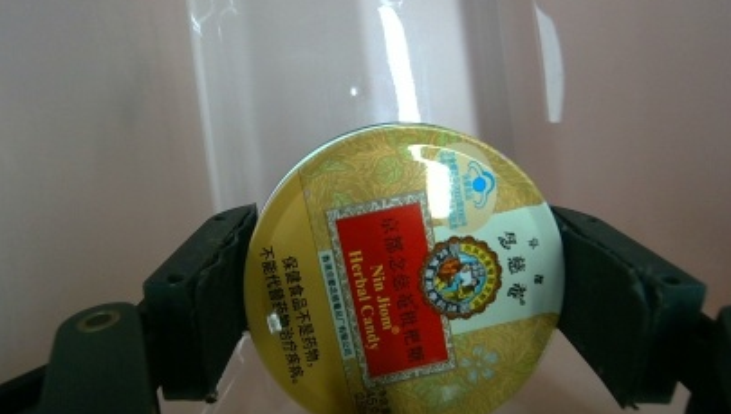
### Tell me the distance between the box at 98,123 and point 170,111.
3.4 cm

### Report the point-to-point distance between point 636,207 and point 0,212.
30.1 cm

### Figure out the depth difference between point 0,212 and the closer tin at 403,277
9.9 cm

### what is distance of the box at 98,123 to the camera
17.7 cm

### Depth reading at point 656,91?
19.4 cm

